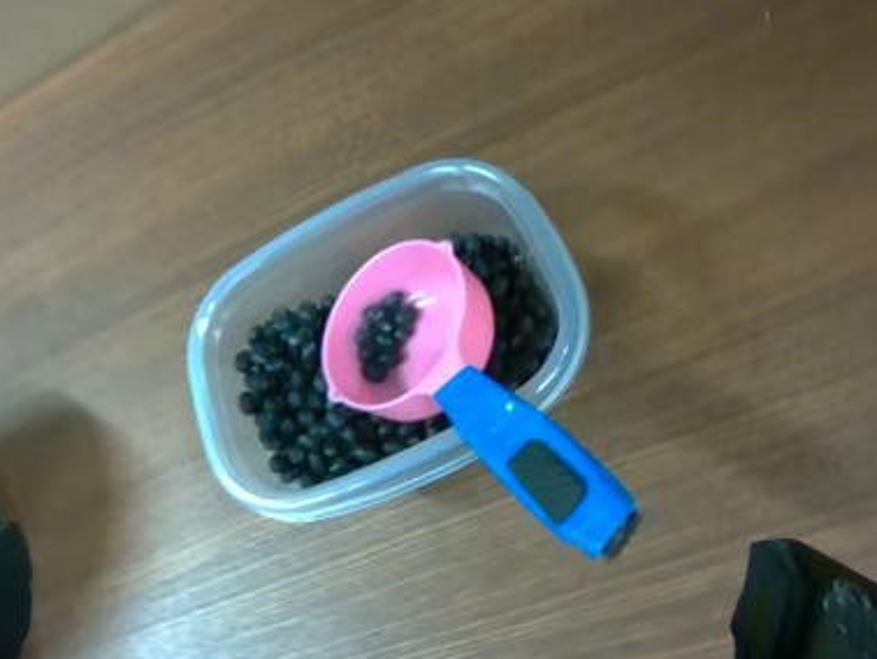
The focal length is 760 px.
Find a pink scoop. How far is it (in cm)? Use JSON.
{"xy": [416, 268], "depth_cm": 32.4}
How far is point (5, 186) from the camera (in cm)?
52.8
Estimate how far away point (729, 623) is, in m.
0.278
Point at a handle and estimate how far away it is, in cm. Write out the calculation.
Location: (555, 476)
Edge pixels: (510, 489), (567, 432)
Apparent span = √((567 - 510)² + (489 - 432)²) = 81 px
Actual span ≈ 2.6 cm
Distance = focal length × actual span / apparent span = 760 × 2.6 / 81 = 24.4 cm
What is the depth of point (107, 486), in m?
0.403
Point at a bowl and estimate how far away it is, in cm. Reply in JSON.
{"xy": [453, 196], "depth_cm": 31.7}
